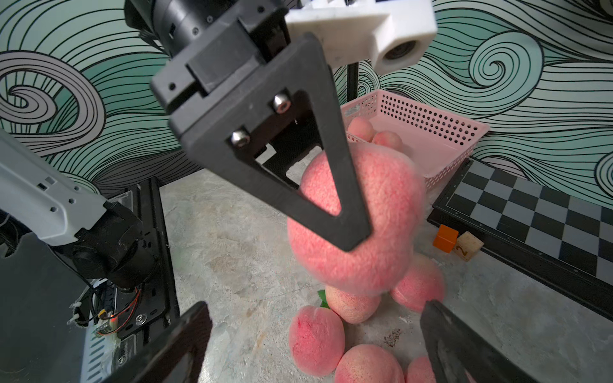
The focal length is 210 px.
[request] What's the distance from my viewpoint to the pink lattice basket at pixel (x=431, y=123)? A rough figure will do.
[reply] 591 mm
[request] How far does the tan cube at pixel (x=468, y=245) lie from the point of view of this shot? A rough figure will do.
[reply] 355 mm
[request] Check if point (x=384, y=222) is closer to camera than point (x=406, y=90). Reply YES or NO.
[reply] YES
[request] depth from camera for point (x=136, y=186)
A rough figure will do.
[reply] 586 mm
[request] Estimate how far from the lens point (x=463, y=258) is. A rough figure will do.
[reply] 370 mm
[request] how far between the pink lattice basket at pixel (x=431, y=123) and point (x=406, y=90)
A rough figure will do.
[reply] 143 mm
